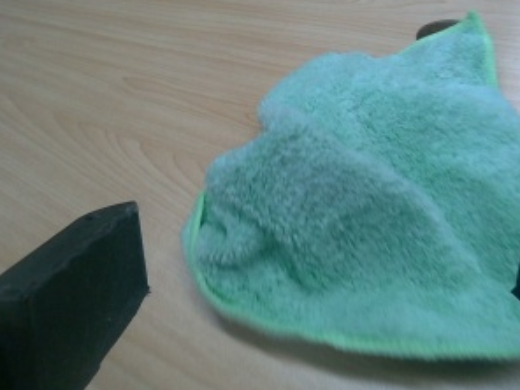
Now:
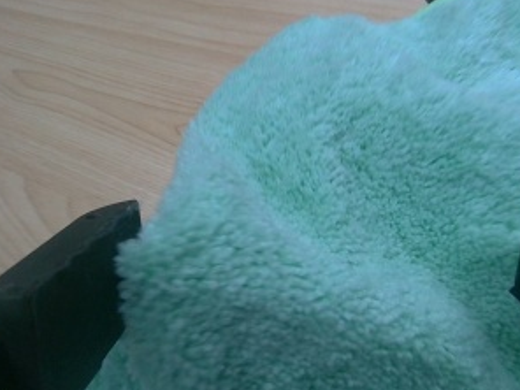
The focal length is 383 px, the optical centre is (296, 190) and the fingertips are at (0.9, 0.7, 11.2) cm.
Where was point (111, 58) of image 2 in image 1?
[196, 72]
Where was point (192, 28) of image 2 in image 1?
[253, 55]
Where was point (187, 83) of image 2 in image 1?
[251, 88]
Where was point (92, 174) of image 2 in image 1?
[189, 141]
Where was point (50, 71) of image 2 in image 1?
[151, 78]
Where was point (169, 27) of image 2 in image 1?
[236, 53]
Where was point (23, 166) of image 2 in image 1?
[138, 135]
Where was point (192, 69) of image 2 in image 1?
[255, 80]
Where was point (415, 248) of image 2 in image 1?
[401, 171]
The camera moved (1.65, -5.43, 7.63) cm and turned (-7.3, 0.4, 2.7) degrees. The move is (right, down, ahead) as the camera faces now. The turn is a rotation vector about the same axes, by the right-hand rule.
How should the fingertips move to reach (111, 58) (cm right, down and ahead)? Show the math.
Same point in image 1: (196, 72)
Lens distortion: small
Corrected for the turn = (196, 72) rotated by (7.3, -0.4, -2.7) degrees = (181, 21)
Parallax in x = 181 - 111 = 70 px
Pixels from centre = 181 - 296 = -115 px
Depth = (focal length * move right - pixels from centre * move ahead) / parallax = (383 * 1.65 - (-115) * 7.63) / 70 = (631.95 - (-877.45)) / 70 = 1509.4 / 70 = 21.6 cm
Right of the camera = (x - centre x) * depth / focal length = (111 - 296) * 21.6 / 383 = -10.4 cm
Down from the camera = (y - centre y) * depth / focal length = (58 - 190) * 21.6 / 383 = -7.4 cm
Offset = (right, down, depth) - fingertips = (-10.4, -7.4, 21.6) - (0.9, 0.7, 11.2) = (-11.3, -8.1, 10.4) cm
Between the fingers? no
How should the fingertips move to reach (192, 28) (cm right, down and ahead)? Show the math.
Same point in image 1: (253, 55)
Lens distortion: small
Corrected for the turn = (253, 55) rotated by (7.3, -0.4, -2.7) degrees = (240, 0)
Parallax in x = 240 - 192 = 48 px
Pixels from centre = 240 - 296 = -56 px
Depth = (focal length * move right - pixels from centre * move ahead) / parallax = (383 * 1.65 - (-56) * 7.63) / 48 = (631.95 - (-427.28)) / 48 = 1059.23 / 48 = 22.1 cm
Right of the camera = (x - centre x) * depth / focal length = (192 - 296) * 22.1 / 383 = -6.0 cm
Down from the camera = (y - centre y) * depth / focal length = (28 - 190) * 22.1 / 383 = -9.3 cm
Offset = (right, down, depth) - fingertips = (-6.0, -9.3, 22.1) - (0.9, 0.7, 11.2) = (-6.9, -10.0, 10.9) cm
Between the fingers? no
